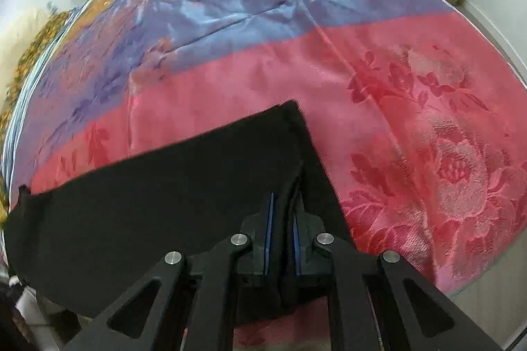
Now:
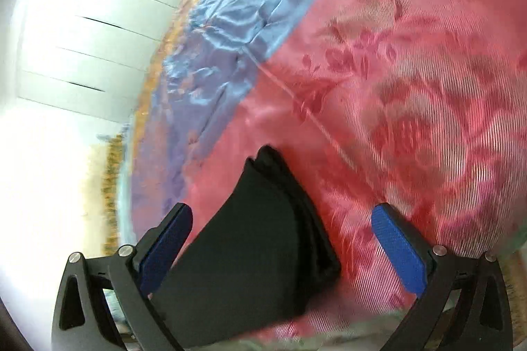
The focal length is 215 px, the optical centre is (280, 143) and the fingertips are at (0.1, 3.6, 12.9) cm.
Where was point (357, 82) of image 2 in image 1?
[412, 105]
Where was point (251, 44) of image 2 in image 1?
[308, 2]
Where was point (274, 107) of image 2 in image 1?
[322, 70]
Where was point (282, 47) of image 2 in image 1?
[346, 28]
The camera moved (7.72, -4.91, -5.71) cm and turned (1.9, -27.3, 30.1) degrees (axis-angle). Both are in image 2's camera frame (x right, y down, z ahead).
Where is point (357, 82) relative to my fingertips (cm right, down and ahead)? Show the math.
Match in image 1: (412, 105)
Lens distortion: too large to triangulate
Depth by eye ≈ 13.9 cm
Right of the camera ≈ 5.3 cm
Down from the camera ≈ -4.2 cm
Offset = (right, down, depth) - fingertips = (5.3, -4.2, 13.9) - (0.1, 3.6, 12.9) = (5.2, -7.8, 1.0) cm
If I closed now, would that point be between the fingertips? no
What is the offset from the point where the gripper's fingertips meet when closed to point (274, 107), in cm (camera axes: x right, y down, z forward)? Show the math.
Match in image 1: (322, 70)
Lens distortion: small
With the camera's turn undone = (322, 70) rotated by (-1.9, 27.3, -30.1) degrees = (388, 23)
Shift in x = 388 - 274 = 114 px
Pixels from centre = 388 - 280 = 108 px
Depth = (focal length · move right - pixels from centre · move ahead) / shift = (215 · 7.72 - 108 · (-5.71)) / 114 = (1659.8 - (-616.68)) / 114 = 2276.48 / 114 = 20.0 cm
Right of the camera = (x - centre x) · depth / focal length = (274 - 280) · 20.0 / 215 = -0.6 cm
Down from the camera = (y - centre y) · depth / focal length = (107 - 143) · 20.0 / 215 = -3.3 cm
Offset = (right, down, depth) - fingertips = (-0.6, -3.3, 20.0) - (0.1, 3.6, 12.9) = (-0.7, -6.9, 7.1) cm
If I closed now, would that point be between the fingertips? no
